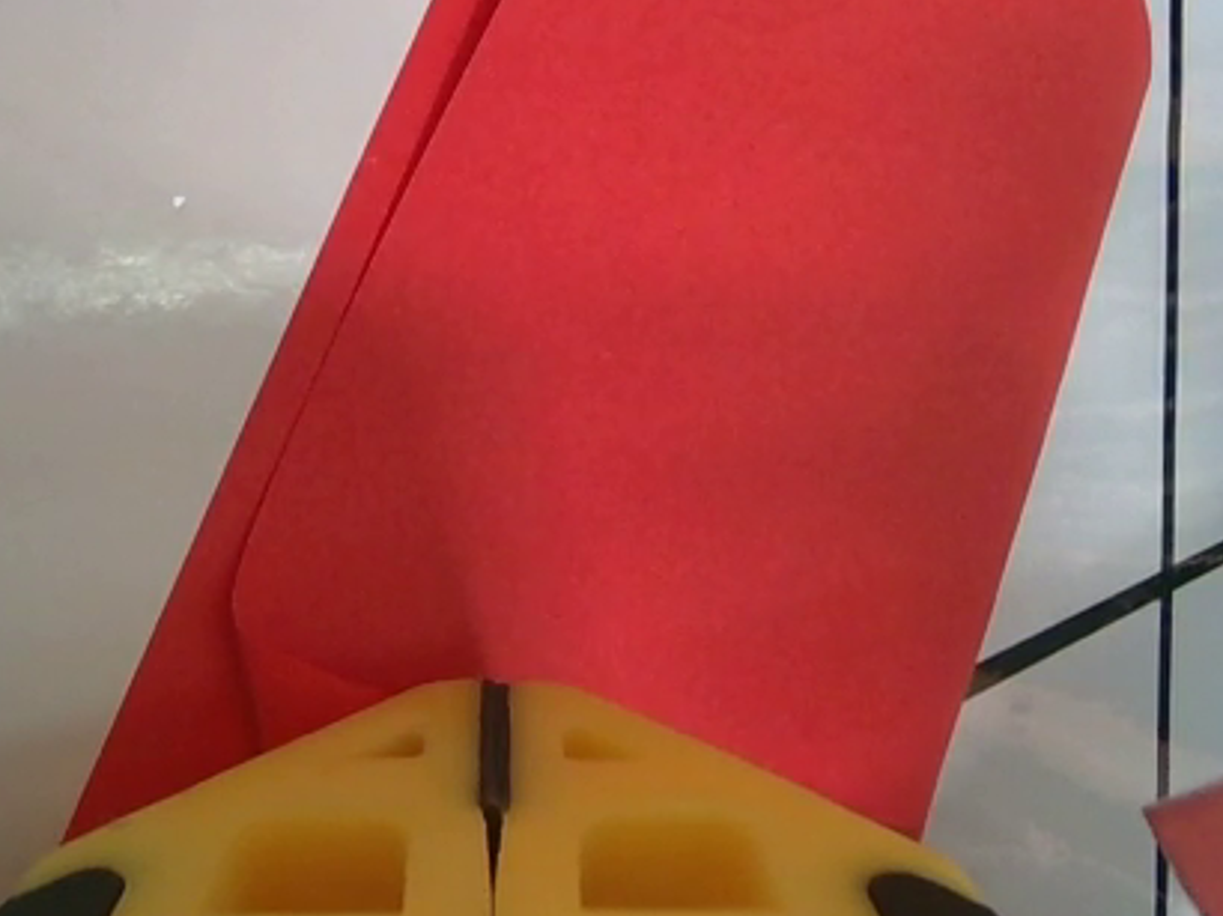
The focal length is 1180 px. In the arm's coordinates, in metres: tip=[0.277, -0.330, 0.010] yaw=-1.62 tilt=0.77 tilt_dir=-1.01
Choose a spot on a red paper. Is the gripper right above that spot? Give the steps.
Red paper: at (657, 395)
Going straight down, the gripper lands at: (469, 727)
Error right in the picture ≈ 0.020 m
Error up in the picture ≈ 0.026 m
Picture right, in the arm's axes = (cos(yaw), sin(yaw)) = (cos(-1.62), sin(-1.62)) = (-0.049, -0.999)
Picture up, in the arm's axes = (-sin(yaw), cos(yaw)) = (0.999, -0.049)
Move = error right × picture right + error up × picture up = 0.020 × (-0.049, -0.999) + 0.026 × (0.999, -0.049) = (0.025, -0.021) m
New position = tip + move = (0.277, -0.330) + (0.025, -0.021) = (0.302, -0.351) m
Distance to move = √(0.025² + (-0.021)²) = 0.033 m
Lined up (within 0.02 m)? 0.033 ≥ 0.02, so no
